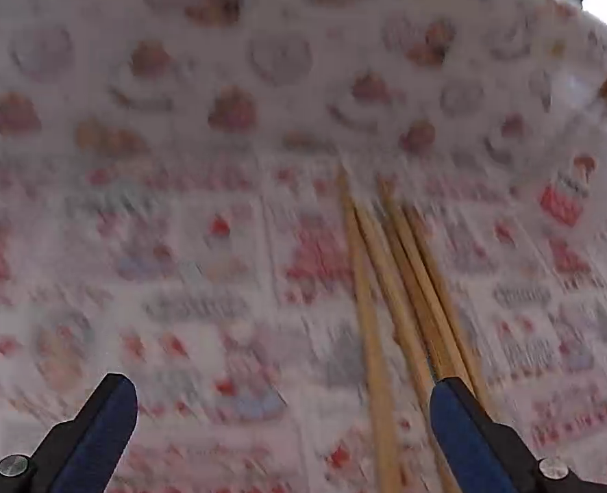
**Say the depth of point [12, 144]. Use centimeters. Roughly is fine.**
About 21 centimeters

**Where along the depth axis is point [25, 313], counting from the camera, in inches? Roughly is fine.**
About 6 inches

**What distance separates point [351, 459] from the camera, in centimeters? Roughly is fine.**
About 14 centimeters

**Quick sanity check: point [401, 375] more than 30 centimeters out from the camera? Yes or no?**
No

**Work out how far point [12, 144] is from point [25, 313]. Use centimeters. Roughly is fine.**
About 12 centimeters

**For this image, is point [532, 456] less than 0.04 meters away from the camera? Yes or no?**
No

